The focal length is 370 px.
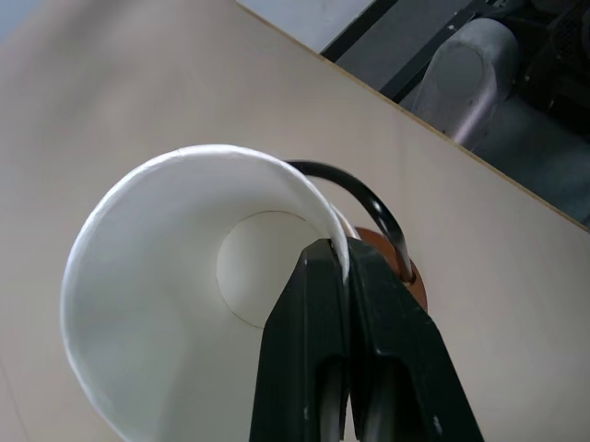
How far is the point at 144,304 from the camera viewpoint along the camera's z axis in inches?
4.19

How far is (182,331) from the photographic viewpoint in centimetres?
11.9

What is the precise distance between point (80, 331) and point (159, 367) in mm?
26

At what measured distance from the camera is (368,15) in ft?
3.417

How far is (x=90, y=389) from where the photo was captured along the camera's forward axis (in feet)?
0.270

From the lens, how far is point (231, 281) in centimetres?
15.1

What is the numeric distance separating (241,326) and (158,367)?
0.049 metres

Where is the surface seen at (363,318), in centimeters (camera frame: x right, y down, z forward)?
(1.2, 1.7, 6.4)

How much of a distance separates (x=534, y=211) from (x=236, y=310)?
193mm

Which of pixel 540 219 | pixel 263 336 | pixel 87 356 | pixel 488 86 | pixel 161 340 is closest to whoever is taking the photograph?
pixel 263 336

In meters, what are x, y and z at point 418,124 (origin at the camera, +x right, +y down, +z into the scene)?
(0.088, -0.069, 0.257)

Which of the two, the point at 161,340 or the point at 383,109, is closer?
the point at 161,340

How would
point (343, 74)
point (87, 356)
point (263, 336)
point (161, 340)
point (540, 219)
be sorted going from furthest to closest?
point (343, 74) → point (540, 219) → point (161, 340) → point (87, 356) → point (263, 336)

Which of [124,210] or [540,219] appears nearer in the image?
[124,210]

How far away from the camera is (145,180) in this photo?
8.3cm

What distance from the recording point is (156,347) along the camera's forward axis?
105 millimetres

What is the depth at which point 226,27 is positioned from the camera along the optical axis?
1.132 feet

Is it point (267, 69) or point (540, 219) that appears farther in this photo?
point (267, 69)

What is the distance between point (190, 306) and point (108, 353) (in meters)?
0.042

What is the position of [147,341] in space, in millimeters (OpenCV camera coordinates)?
(-42, 34, 104)

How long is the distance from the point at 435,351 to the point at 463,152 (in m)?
0.218

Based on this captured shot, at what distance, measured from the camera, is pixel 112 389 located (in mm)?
85
